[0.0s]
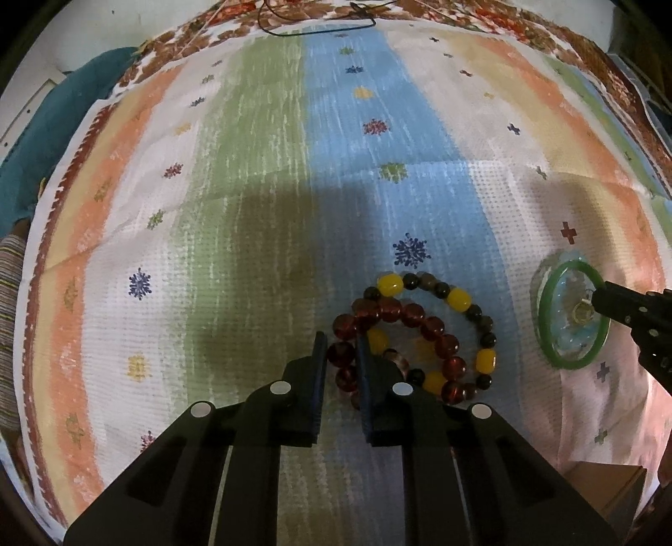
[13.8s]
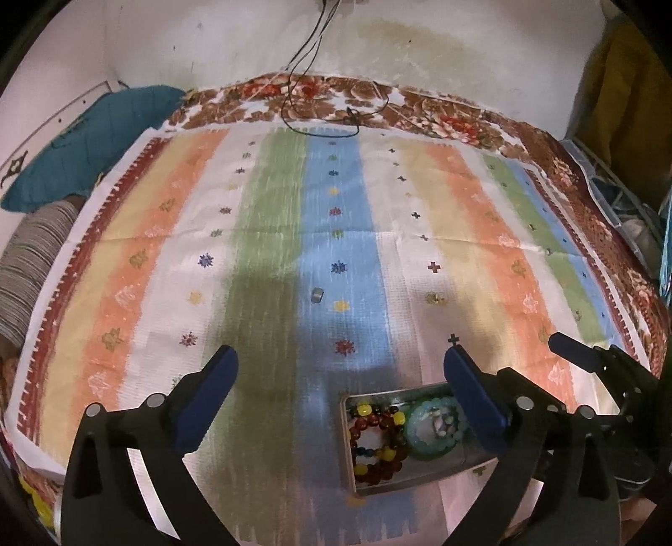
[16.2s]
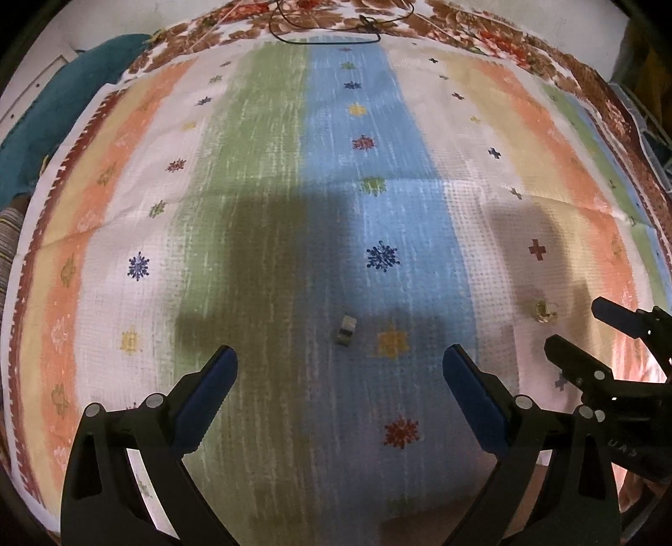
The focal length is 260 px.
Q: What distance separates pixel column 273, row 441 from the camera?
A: Estimated at 125 mm.
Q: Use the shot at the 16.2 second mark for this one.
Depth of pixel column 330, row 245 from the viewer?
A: Maybe 175 mm.
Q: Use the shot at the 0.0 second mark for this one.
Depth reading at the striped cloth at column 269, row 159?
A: Around 178 mm.
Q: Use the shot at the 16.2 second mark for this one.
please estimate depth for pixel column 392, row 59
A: Close to 283 mm.
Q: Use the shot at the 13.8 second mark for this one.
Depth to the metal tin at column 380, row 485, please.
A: The camera is 194 mm from the metal tin at column 380, row 485.
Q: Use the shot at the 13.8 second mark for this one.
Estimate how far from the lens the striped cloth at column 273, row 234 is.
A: Maybe 373 mm.
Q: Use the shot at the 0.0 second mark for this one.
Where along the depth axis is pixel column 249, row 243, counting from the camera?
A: Somewhere near 155 mm.
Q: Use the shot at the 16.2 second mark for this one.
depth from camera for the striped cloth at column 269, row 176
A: Roughly 194 mm.
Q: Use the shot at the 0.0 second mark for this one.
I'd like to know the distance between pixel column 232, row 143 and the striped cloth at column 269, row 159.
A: That's roughly 49 mm.
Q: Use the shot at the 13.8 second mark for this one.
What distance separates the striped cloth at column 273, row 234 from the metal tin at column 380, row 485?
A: Somewhere around 353 mm.
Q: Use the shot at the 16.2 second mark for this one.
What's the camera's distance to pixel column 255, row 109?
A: Approximately 228 mm.
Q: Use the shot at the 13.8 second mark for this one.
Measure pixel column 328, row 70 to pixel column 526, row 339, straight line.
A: Straight line: 979 mm.
